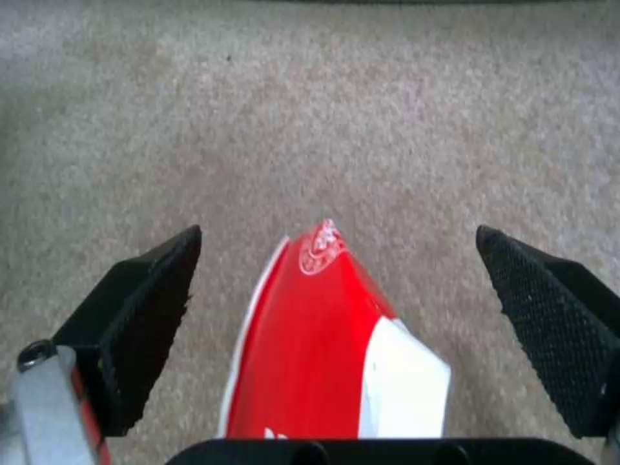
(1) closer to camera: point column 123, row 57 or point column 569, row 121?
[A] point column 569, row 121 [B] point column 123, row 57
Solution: [A]
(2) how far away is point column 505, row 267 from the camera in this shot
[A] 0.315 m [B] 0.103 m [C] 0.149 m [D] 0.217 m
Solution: [B]
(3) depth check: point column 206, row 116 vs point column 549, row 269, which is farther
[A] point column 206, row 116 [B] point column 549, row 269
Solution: [A]
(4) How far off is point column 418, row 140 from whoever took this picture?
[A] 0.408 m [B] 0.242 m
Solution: [B]
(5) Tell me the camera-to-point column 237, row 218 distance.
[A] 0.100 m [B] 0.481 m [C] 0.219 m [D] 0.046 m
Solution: [C]
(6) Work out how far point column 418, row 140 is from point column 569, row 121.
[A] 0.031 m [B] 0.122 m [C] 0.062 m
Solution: [B]
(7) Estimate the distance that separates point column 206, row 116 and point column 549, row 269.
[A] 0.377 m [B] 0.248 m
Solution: [B]
